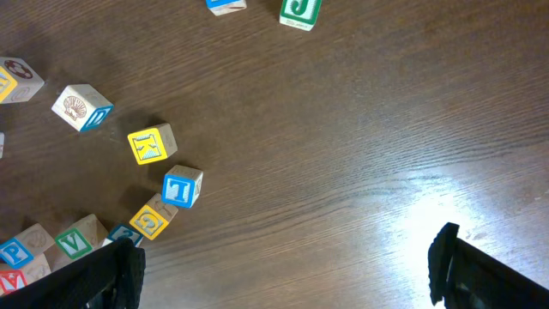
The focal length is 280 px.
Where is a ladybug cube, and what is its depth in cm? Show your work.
Position in the image: (82, 106)
Endpoints: (68, 123), (95, 90)
Span in the image = √((95 − 68)² + (123 − 90)²) = 43 px
True span ≈ 4.0 cm
Distance from the camera = focal length × true span / span in the image = 280 × 4.0 / 43 = 26.0 cm
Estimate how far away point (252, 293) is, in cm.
34.2
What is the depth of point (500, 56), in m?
0.267
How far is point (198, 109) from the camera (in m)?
0.283
